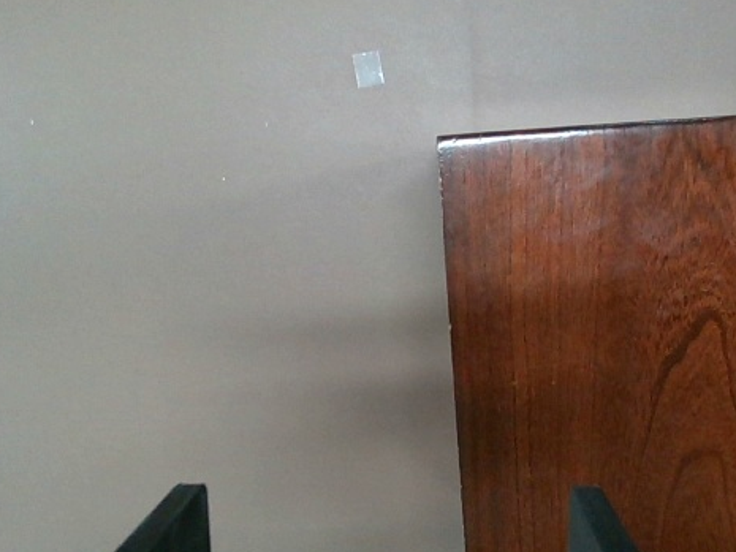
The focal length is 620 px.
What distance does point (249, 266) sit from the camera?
23.25 inches

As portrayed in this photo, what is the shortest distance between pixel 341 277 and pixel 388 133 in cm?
14.0

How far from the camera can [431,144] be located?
0.553 m

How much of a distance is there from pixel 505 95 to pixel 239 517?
0.488 m

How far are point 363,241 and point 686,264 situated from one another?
11.78 inches

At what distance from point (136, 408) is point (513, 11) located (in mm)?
517

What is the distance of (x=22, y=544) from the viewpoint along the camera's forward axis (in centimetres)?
66.5

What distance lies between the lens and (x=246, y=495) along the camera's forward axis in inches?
24.75

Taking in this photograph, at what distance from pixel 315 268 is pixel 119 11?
0.938ft

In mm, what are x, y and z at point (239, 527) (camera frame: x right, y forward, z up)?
(-129, 635, -256)

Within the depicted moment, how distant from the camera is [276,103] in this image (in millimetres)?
563

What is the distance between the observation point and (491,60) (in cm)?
53.6

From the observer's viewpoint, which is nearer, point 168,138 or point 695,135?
point 695,135

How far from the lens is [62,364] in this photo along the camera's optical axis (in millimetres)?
628

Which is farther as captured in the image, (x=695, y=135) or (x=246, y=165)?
(x=246, y=165)

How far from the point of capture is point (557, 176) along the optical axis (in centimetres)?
34.6

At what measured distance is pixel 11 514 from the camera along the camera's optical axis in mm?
661

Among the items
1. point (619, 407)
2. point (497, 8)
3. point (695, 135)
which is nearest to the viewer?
point (695, 135)

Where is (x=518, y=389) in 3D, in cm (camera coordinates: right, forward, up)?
(9.2, 36.8, -7.0)

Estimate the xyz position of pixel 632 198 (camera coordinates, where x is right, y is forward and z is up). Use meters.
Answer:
(0.154, 0.343, 0.045)

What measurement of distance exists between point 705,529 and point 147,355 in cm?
50.0

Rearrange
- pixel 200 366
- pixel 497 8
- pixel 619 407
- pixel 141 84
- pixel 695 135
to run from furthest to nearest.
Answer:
pixel 200 366, pixel 141 84, pixel 497 8, pixel 619 407, pixel 695 135
